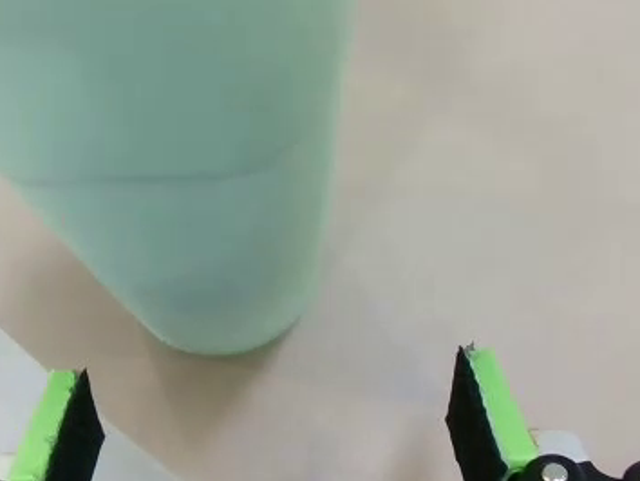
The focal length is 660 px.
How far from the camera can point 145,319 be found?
176 millimetres

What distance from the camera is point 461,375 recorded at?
136 millimetres

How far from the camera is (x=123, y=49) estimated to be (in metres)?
0.070

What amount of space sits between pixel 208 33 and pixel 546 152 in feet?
0.624

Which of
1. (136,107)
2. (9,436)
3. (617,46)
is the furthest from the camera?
(9,436)

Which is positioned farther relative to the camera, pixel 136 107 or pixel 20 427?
pixel 20 427

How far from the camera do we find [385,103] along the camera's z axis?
246 mm

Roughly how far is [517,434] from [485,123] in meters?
0.155

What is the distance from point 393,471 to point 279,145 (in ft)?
0.394

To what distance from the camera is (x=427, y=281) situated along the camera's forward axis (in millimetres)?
216

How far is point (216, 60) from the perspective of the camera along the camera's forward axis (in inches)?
3.11

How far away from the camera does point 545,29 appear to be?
0.864 ft

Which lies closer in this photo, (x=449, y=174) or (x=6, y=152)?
(x=6, y=152)

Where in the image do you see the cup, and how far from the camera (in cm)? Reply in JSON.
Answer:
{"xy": [129, 60], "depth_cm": 7.2}

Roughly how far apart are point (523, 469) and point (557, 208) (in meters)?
0.144

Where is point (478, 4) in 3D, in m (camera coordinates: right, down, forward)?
(0.072, -0.101, 0.269)

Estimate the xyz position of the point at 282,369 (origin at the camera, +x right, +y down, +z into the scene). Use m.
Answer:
(-0.011, 0.040, 0.203)

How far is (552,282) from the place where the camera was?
21.5cm
